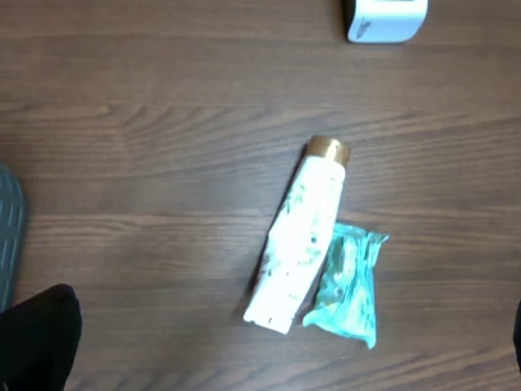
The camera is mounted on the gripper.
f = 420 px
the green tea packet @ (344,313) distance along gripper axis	10 inches.
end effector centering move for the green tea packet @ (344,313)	Right: 2 inches, down: 10 inches.
